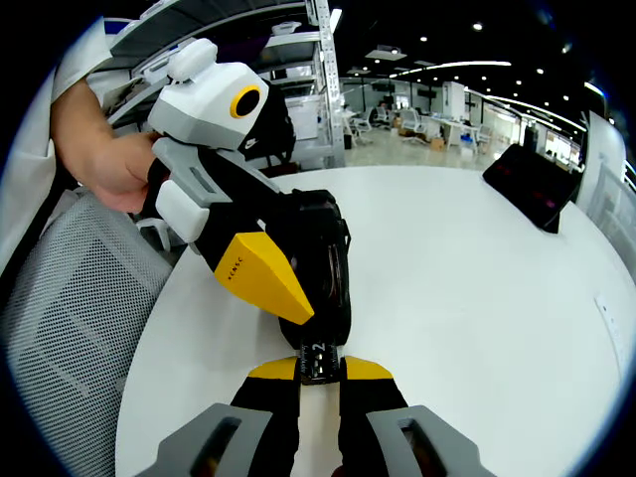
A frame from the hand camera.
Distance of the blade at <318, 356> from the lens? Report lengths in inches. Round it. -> 4 in
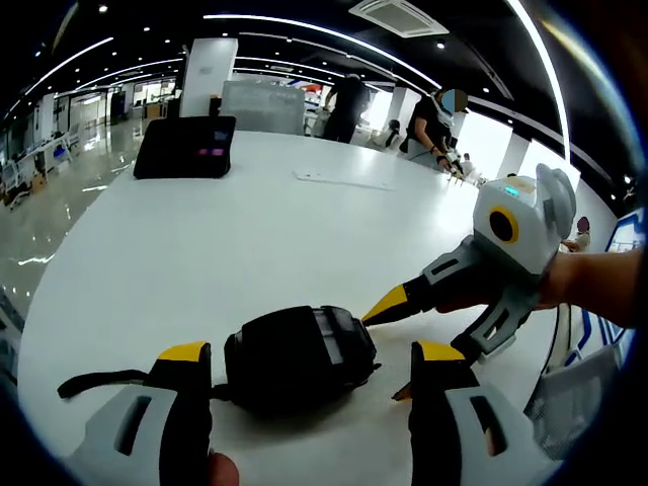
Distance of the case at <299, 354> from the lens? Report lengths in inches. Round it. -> 3 in
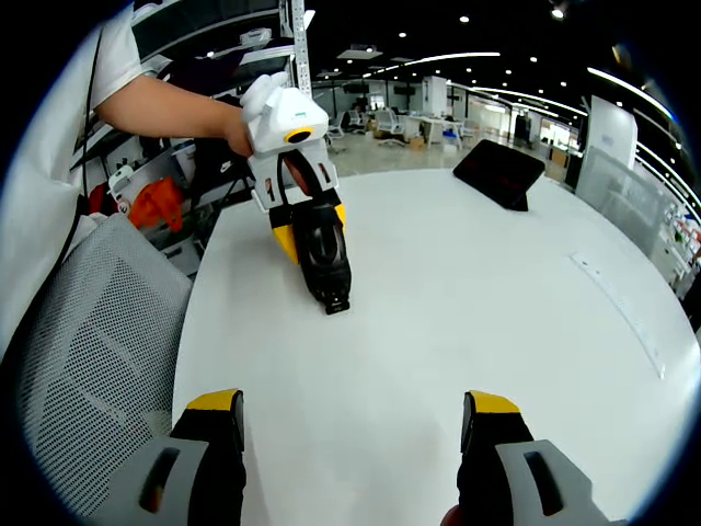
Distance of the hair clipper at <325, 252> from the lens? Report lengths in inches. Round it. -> 8 in
